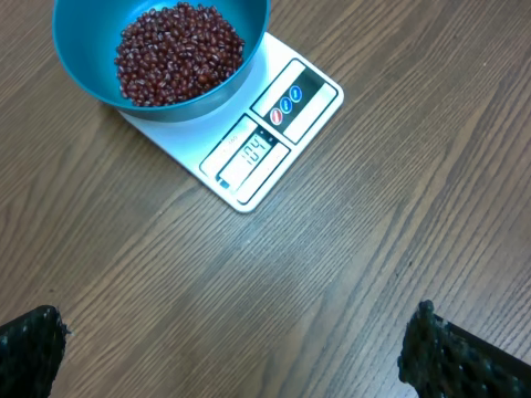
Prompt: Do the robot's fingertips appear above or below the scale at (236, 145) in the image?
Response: below

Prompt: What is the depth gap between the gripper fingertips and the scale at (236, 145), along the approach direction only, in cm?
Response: about 24.6 cm

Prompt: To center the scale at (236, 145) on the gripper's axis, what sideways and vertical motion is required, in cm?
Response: 0.3 cm to the left / 2.7 cm down

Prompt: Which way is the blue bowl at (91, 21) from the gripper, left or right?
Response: left

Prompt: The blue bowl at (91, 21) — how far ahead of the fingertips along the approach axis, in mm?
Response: about 272 mm

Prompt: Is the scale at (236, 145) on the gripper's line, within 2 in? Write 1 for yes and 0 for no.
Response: 1

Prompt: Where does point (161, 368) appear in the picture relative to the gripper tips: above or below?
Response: below

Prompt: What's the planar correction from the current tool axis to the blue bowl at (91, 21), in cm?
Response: 12.7 cm to the left / 7.5 cm up

